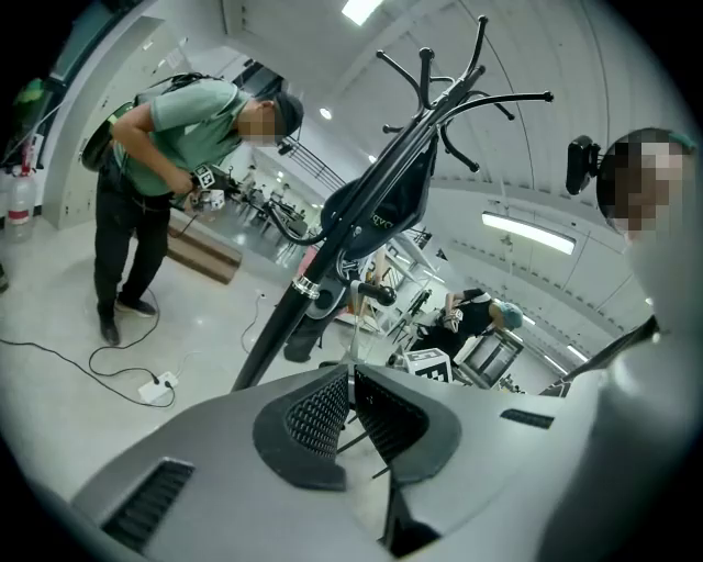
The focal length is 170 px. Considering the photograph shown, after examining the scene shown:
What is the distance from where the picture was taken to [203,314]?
3.668 ft

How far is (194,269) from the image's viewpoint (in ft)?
4.652

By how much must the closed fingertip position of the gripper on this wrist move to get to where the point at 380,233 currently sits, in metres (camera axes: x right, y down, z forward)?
(0.043, -0.136, 0.156)

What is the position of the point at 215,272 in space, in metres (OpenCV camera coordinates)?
(-1.482, -0.110, 1.545)

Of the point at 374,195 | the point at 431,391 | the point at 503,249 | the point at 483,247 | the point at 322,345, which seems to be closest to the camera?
the point at 431,391

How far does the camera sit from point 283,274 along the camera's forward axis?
280.7cm

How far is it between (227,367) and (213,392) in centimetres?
22.6

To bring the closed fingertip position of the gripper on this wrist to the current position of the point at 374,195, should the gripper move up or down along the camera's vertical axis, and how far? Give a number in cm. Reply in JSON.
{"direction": "up", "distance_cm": 18.5}

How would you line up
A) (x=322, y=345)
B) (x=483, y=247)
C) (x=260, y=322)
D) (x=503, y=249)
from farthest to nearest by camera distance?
(x=483, y=247), (x=503, y=249), (x=322, y=345), (x=260, y=322)

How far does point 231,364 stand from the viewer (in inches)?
37.37

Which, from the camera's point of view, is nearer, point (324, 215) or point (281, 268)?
point (324, 215)

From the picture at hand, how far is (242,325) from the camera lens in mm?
1338

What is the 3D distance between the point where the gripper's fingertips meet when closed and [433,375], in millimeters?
164

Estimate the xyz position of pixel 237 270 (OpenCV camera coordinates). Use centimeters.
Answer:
(-151.1, -16.4, 199.0)

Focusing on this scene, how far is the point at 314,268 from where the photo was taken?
10.41 inches

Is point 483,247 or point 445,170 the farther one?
point 483,247

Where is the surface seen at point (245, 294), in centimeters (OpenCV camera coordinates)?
(-120.2, 13.9, 172.9)

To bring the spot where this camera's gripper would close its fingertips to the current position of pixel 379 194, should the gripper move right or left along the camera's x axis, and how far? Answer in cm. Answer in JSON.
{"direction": "right", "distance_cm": 3.7}

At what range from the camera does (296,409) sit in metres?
0.058

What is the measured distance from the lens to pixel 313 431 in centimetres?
6.4

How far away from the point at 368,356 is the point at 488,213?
2607 mm

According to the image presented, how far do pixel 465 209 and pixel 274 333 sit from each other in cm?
307.0

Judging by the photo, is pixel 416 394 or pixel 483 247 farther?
pixel 483 247

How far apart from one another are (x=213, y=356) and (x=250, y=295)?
0.968 metres

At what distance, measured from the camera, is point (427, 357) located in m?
0.220

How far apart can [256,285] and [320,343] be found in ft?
3.650

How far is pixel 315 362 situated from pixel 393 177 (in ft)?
5.777
